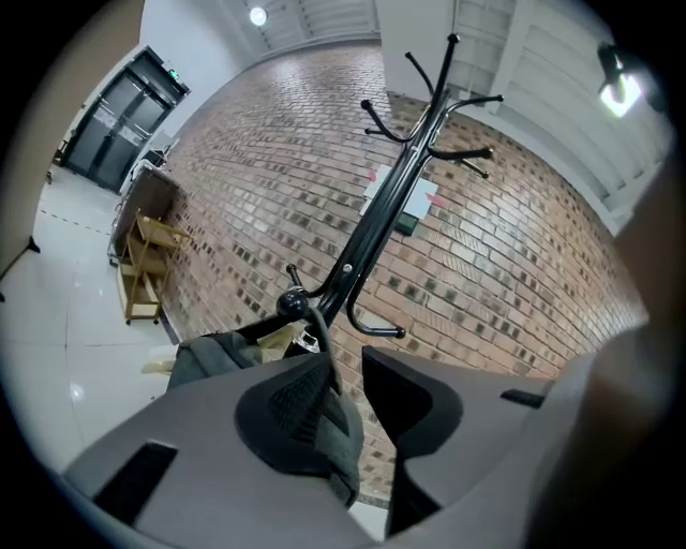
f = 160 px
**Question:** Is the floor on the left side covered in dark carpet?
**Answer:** No, the floor there is pale and shiny.

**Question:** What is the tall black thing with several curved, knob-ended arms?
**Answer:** A coat rack

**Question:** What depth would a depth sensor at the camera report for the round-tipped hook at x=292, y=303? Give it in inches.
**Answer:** 4.1 inches

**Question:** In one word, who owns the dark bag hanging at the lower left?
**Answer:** Unknown

